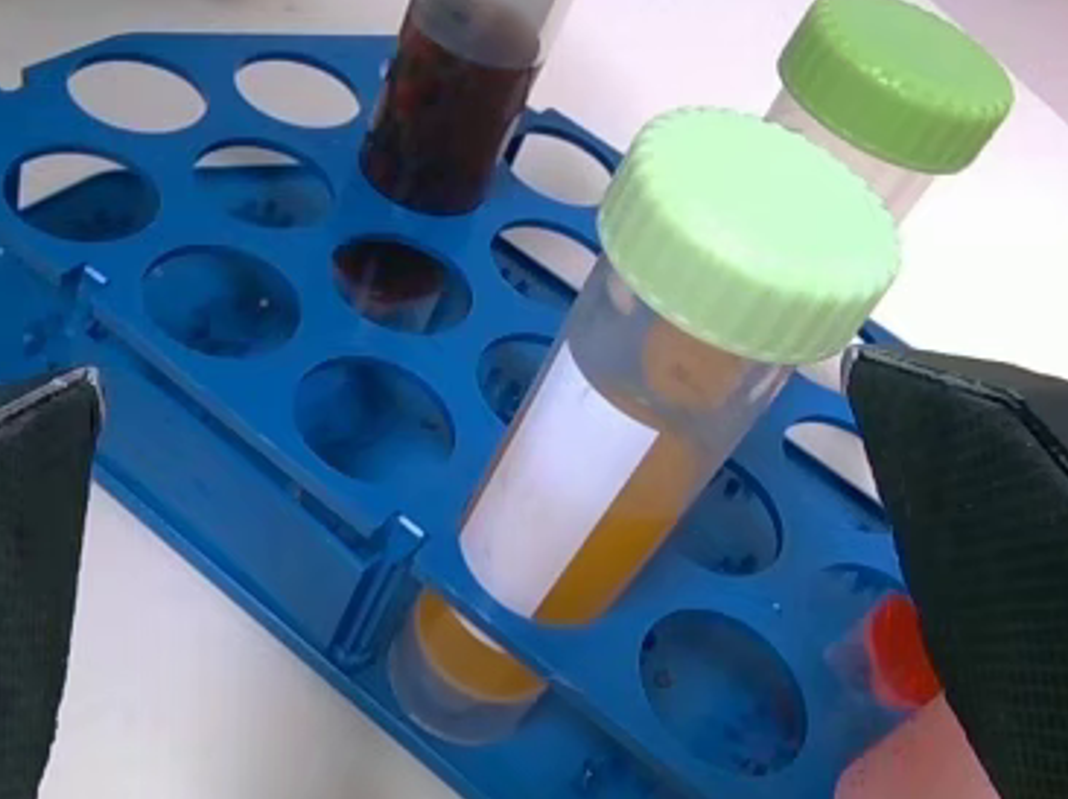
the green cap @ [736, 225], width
approx. 31 millimetres
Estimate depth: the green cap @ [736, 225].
approx. 124 millimetres
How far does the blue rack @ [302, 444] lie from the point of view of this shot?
approx. 191 millimetres
